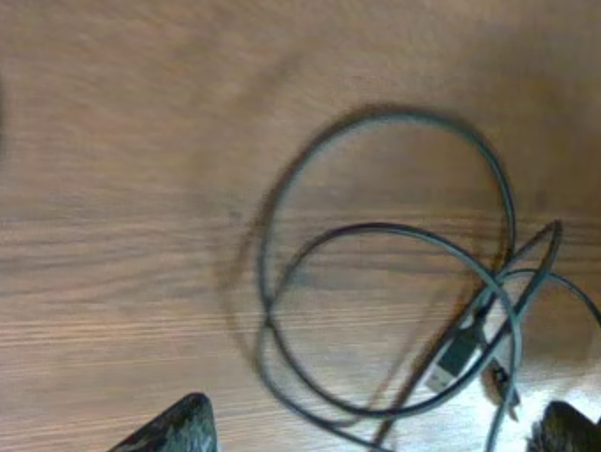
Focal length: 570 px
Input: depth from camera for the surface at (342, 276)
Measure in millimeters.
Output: About 292 millimeters
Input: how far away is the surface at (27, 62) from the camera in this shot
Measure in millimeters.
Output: About 237 millimeters
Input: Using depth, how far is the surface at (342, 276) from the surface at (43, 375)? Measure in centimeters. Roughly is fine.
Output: About 14 centimeters
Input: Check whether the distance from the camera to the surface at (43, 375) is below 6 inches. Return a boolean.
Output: False
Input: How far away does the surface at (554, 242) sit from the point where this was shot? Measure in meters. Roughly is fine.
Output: About 0.32 meters
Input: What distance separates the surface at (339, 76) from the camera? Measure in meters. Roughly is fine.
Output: About 0.27 meters
